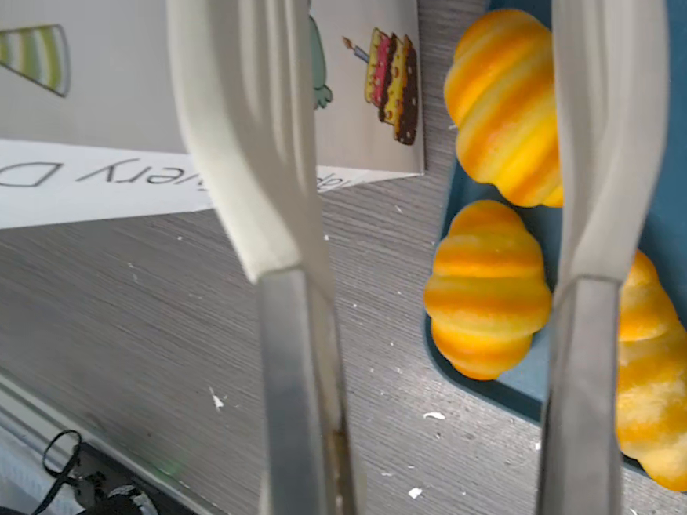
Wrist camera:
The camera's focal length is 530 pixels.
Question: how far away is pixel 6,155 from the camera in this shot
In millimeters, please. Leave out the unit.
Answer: 164

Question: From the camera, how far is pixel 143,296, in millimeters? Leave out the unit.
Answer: 494

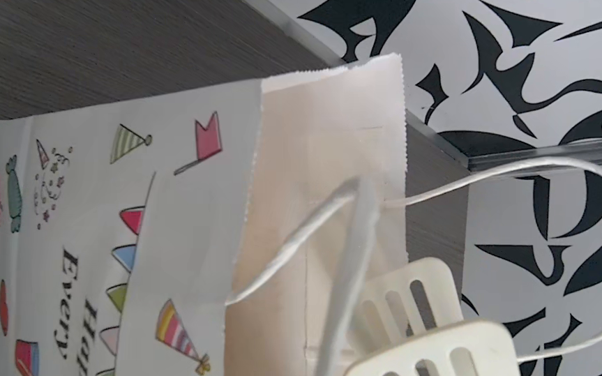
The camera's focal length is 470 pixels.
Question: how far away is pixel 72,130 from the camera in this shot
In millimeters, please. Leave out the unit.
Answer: 202

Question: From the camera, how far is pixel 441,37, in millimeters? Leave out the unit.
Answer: 634

